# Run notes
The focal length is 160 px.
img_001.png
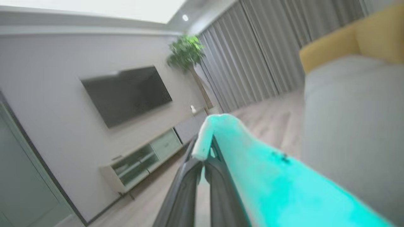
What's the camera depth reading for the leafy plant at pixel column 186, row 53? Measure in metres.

around 3.01m

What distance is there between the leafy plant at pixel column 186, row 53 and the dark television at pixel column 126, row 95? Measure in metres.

around 1.47m

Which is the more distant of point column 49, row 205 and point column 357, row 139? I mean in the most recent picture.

point column 49, row 205

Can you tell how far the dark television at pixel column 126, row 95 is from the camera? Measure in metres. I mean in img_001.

around 2.23m

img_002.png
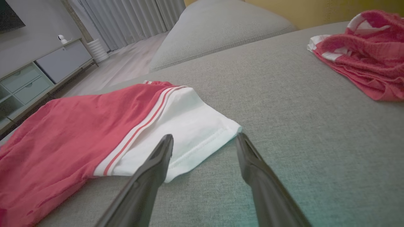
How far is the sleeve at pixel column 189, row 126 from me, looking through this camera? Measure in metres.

around 0.18m

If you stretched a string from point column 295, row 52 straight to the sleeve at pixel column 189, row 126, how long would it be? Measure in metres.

around 0.21m

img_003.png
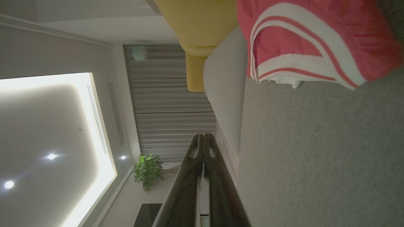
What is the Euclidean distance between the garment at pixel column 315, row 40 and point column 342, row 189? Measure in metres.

around 0.13m

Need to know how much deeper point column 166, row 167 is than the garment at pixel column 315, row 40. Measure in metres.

around 3.71m

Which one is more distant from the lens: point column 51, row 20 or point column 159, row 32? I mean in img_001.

point column 159, row 32

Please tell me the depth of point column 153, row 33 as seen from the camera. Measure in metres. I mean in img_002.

around 3.25m

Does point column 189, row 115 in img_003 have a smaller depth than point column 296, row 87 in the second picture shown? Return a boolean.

false

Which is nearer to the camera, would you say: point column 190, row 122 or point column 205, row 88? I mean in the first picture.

point column 190, row 122

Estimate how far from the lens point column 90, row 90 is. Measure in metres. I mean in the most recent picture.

around 2.69m

